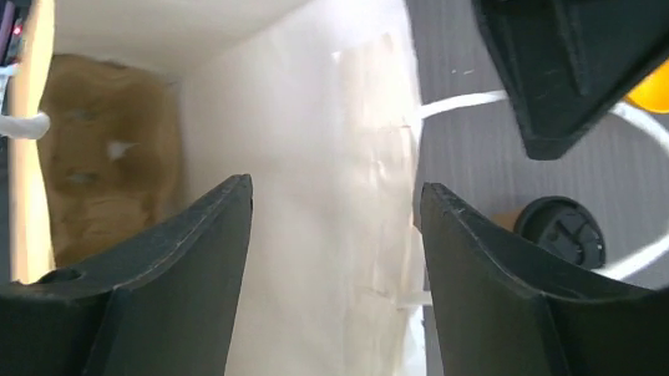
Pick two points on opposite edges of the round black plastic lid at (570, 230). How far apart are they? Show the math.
Actual size ≈ 7.5 cm
Edge pixels: (526, 207), (604, 249)
Size in pixels = √((604 − 526)² + (249 − 207)²) = 89 px
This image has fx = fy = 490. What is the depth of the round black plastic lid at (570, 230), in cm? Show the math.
Distance from the camera = focal length × actual size / size in pixels = 490 × 7.5 / 89 = 41.3 cm
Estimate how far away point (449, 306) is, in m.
0.110
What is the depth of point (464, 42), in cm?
53.3
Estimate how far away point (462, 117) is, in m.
0.515
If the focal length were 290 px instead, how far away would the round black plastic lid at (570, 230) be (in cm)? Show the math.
Distance from the camera = focal length × actual size / size in pixels = 290 × 7.5 / 89 = 24.4 cm
